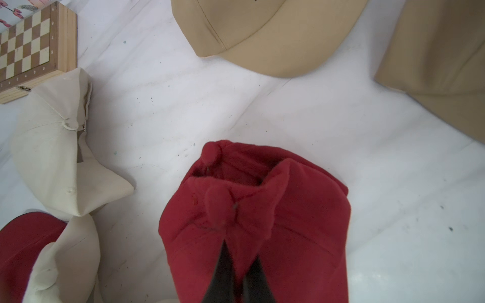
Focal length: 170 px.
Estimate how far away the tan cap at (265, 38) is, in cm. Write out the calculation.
Real size ~ 17.5 cm
Opposite edges: (186, 38), (344, 38)
Apparent size = 344 - 186 = 158 px
Depth = focal length * real size / apparent size = 170 * 17.5 / 158 = 18.8 cm
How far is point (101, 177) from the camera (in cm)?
22.7
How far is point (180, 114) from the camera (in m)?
0.234
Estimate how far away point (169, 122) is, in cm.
23.8
